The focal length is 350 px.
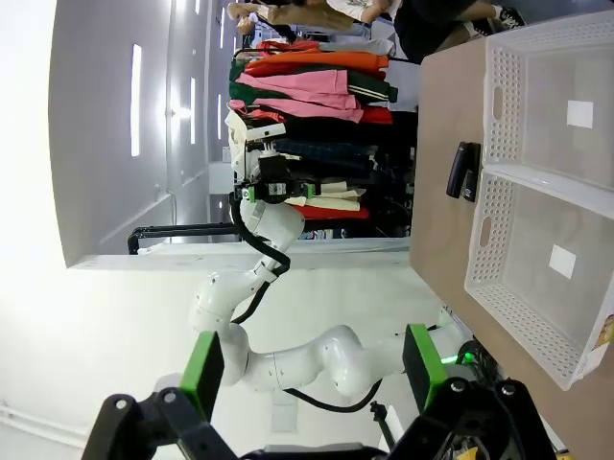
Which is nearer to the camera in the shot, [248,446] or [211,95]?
[248,446]

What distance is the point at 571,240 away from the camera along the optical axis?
1.264ft

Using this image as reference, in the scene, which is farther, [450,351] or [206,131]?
[206,131]

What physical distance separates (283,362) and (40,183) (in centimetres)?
172.3

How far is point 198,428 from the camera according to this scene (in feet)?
0.248

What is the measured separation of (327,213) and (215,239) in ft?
2.438

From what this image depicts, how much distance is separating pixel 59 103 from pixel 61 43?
371 millimetres

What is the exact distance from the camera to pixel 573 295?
0.379 meters

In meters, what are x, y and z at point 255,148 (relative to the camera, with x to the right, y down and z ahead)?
(-0.110, -0.176, 0.667)

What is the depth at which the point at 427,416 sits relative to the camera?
0.084 m

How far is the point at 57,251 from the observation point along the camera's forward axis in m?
1.672

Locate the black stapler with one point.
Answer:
(463, 171)

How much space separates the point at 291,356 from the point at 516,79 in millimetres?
839

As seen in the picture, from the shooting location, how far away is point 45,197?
1.571m

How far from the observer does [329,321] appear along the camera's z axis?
200.7 cm

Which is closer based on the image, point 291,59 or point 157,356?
point 291,59

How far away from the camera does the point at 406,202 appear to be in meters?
2.799

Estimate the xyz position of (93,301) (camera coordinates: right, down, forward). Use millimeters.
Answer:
(-1298, 384, 1773)
